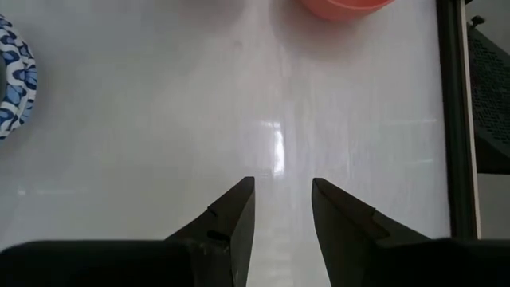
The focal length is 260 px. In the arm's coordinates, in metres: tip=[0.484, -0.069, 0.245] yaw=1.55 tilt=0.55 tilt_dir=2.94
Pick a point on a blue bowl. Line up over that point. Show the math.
Blue bowl: at (20, 68)
Where the gripper would land: (245, 190)
Gap right in the picture ≈ -0.246 m
Gap up in the picture ≈ 0.124 m
Picture right, in the arm's axes = (cos(yaw), sin(yaw)) = (cos(1.55), sin(1.55)) = (0.021, 1.000)
Picture up, in the arm's axes = (-sin(yaw), cos(yaw)) = (-1.000, 0.021)
Move = gap right · picture right + gap up · picture up = -0.246 · (0.021, 1.000) + 0.124 · (-1.000, 0.021) = (-0.129, -0.243) m
New position = tip + move = (0.484, -0.069) + (-0.129, -0.243) = (0.355, -0.312) m
Distance to move = √((-0.129)² + (-0.243)²) = 0.275 m
Lined up to begin with (within 0.02 m)? 0.275 ≥ 0.02, so no
